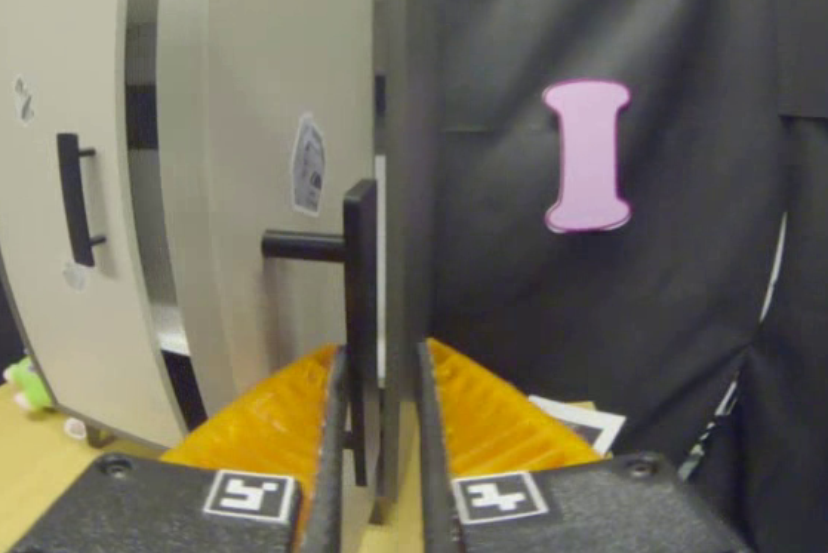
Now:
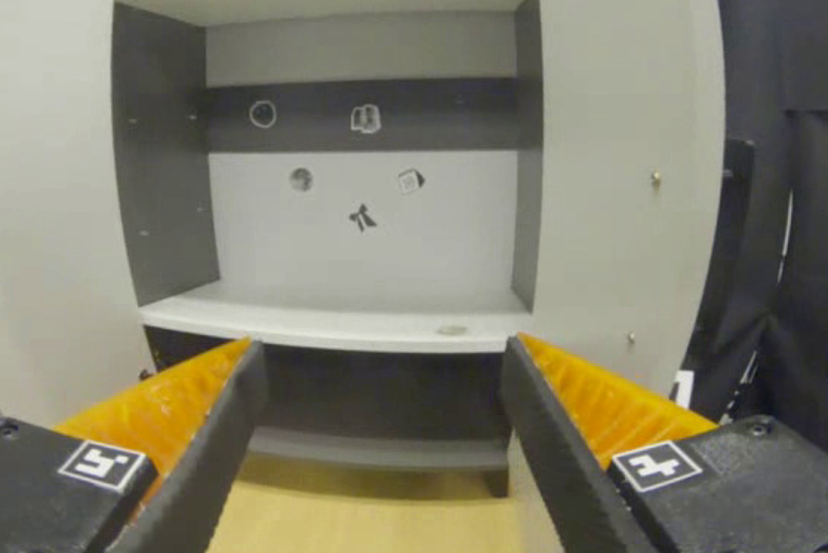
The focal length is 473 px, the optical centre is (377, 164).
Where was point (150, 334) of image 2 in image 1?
hidden
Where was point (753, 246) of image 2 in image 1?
[732, 272]
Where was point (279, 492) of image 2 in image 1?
hidden
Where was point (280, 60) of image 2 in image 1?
hidden
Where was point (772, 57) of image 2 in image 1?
[767, 54]
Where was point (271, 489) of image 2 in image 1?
hidden
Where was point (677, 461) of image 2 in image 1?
on the gripper
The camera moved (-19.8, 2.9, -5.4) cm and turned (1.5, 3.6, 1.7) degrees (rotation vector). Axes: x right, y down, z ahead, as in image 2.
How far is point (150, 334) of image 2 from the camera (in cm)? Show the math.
Match in image 1: hidden, so can't triangulate
Depth by eye ~ 57.0 cm
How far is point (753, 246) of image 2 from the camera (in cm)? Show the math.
Match in image 1: (732, 272)
Lens distortion: too large to triangulate
Depth by eye ~ 85.3 cm
